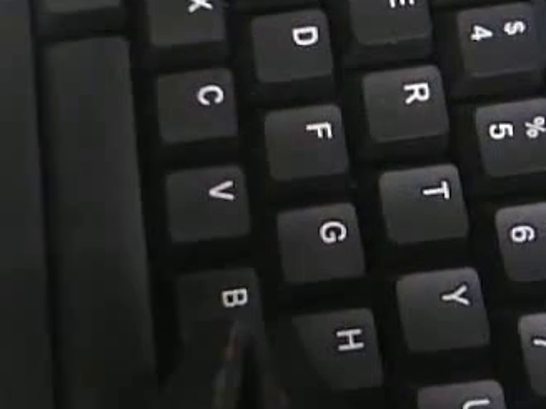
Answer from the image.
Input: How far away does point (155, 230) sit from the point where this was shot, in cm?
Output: 14.8cm
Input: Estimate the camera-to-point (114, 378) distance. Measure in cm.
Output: 14.1cm
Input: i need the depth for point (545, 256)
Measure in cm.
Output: 14.5cm
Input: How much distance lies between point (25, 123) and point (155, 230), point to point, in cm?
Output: 3.3cm
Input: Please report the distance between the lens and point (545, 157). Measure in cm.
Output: 14.9cm
